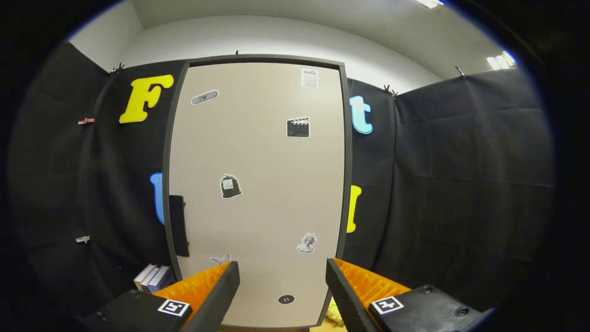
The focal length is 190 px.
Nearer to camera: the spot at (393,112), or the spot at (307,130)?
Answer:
spot at (307,130)
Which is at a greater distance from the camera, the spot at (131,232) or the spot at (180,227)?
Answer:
spot at (131,232)
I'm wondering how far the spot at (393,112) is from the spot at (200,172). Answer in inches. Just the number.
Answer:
41.2
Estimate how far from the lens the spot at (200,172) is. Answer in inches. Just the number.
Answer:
12.7
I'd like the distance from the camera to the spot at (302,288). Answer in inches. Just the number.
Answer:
13.7
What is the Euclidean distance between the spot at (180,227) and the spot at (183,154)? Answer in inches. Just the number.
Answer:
6.6
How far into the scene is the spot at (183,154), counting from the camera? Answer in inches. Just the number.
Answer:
12.6
